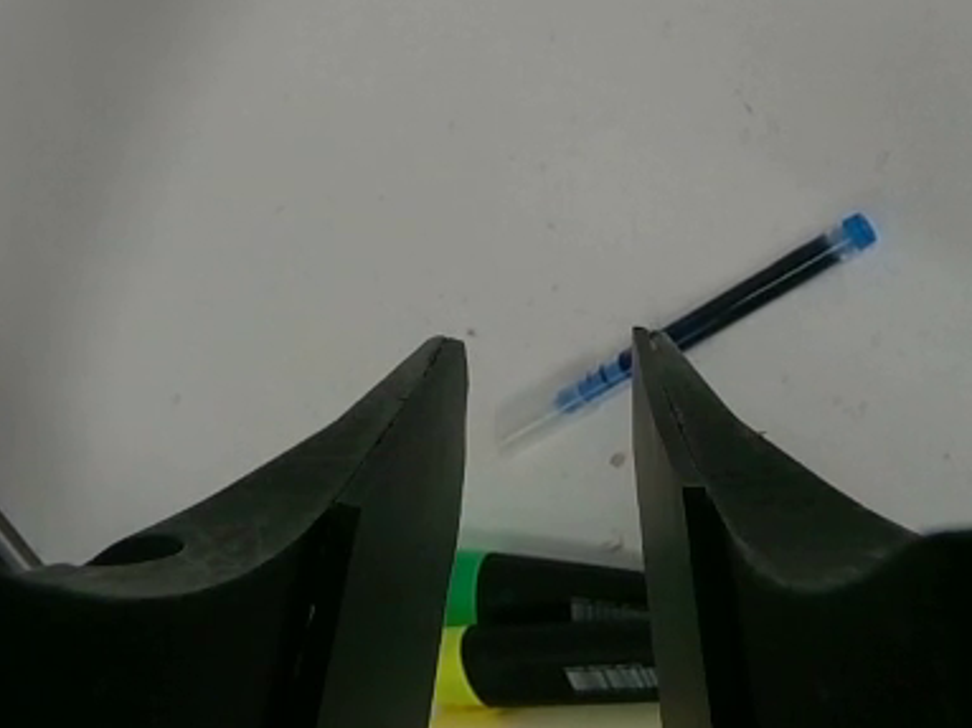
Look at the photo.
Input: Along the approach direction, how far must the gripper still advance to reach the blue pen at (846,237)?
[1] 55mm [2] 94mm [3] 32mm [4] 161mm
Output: 2
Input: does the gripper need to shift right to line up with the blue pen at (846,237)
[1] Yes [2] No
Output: 1
